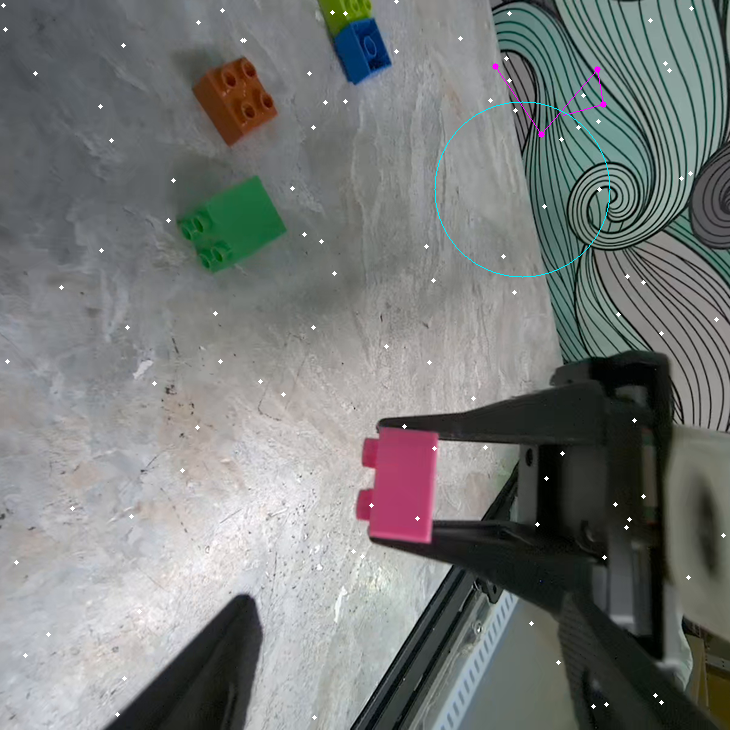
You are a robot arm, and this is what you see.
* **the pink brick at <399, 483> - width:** 2.0 cm
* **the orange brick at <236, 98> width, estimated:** 3.8 cm
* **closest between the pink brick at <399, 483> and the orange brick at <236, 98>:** the pink brick
